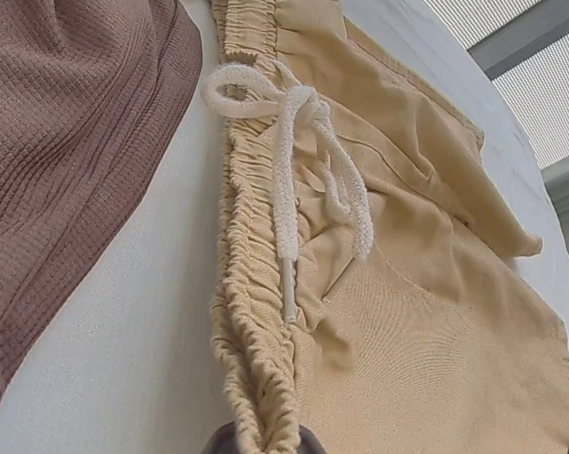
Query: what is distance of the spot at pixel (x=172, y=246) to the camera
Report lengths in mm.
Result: 149
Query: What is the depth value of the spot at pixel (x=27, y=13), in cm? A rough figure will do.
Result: 10
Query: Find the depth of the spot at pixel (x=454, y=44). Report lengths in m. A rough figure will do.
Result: 0.98
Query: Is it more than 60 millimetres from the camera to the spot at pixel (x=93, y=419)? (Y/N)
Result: Y
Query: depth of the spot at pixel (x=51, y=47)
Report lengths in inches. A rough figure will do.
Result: 4
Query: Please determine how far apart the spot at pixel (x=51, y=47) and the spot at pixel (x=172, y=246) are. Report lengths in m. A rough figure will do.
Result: 0.09
